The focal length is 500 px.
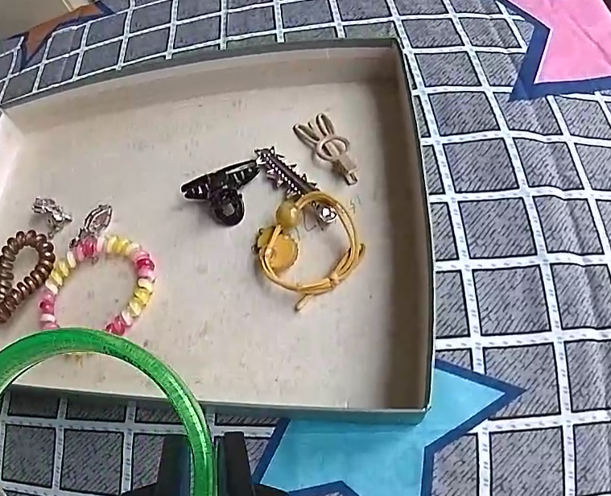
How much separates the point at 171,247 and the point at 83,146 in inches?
4.79

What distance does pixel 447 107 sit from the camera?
28.9 cm

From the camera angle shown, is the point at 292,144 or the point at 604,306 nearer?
the point at 604,306

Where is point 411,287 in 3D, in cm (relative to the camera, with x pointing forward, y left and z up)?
(23.7, -5.2, -1.8)

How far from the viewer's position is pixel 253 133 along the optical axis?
0.298 m

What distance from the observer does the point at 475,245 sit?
9.74 inches

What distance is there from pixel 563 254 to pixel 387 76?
0.484 ft

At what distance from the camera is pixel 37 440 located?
22.9cm

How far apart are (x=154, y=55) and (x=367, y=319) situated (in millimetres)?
265

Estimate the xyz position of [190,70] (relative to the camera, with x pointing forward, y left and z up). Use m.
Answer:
(0.302, 0.069, 0.117)

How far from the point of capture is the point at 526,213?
24.9 centimetres

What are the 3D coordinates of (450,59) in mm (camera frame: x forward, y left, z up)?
(309, -102, 127)

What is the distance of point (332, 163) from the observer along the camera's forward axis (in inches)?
10.90

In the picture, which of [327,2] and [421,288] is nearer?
[421,288]

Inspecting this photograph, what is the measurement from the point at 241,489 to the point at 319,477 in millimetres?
133

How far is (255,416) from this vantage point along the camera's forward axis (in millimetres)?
219

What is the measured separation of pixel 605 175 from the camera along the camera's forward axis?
256 millimetres

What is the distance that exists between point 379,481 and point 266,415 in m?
0.060

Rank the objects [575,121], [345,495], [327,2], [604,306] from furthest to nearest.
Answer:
[327,2] > [575,121] > [604,306] > [345,495]

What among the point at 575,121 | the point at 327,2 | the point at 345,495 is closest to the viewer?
the point at 345,495

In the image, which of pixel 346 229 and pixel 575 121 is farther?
pixel 575 121

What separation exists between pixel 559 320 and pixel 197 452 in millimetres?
190

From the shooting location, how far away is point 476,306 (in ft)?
0.763
